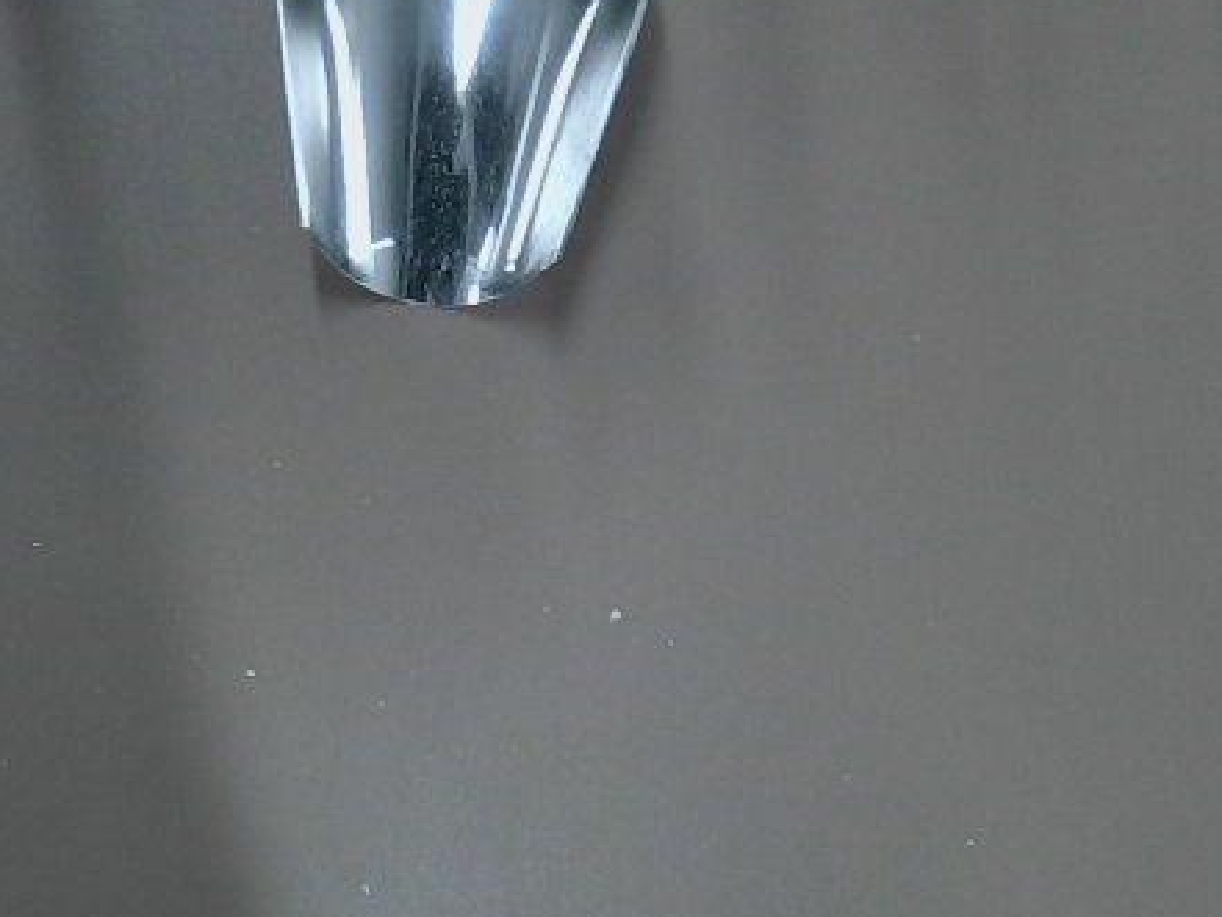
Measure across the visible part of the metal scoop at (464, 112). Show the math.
Physical size ≈ 8.2 cm
Edges: (286, 112), (613, 112)
Apparent size = 613 − 286 = 327 px
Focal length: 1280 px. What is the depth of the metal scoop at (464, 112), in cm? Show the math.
Depth = focal length × physical size / apparent size = 1280 × 8.2 / 327 = 32.1 cm
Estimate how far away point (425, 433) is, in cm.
35.0
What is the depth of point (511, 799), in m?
0.358
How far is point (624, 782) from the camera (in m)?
0.359
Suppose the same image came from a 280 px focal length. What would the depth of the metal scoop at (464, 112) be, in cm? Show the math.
Depth = focal length × physical size / apparent size = 280 × 8.2 / 327 = 7.0 cm
